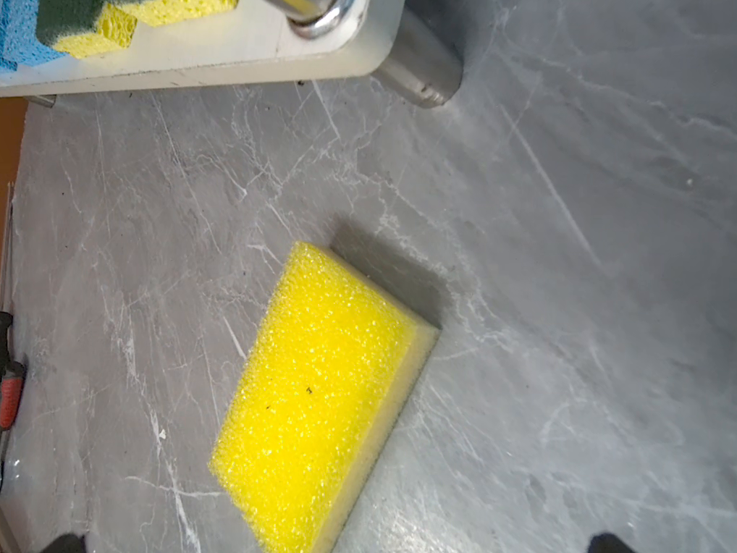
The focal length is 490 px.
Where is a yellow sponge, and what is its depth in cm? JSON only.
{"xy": [341, 347], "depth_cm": 18.5}
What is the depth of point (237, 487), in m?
0.217
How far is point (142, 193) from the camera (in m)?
0.350
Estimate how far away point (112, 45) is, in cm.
23.6
